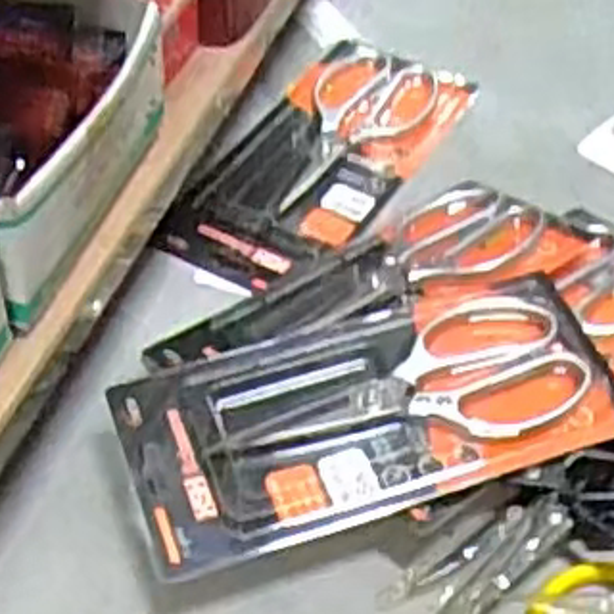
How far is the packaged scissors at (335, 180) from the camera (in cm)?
86.1
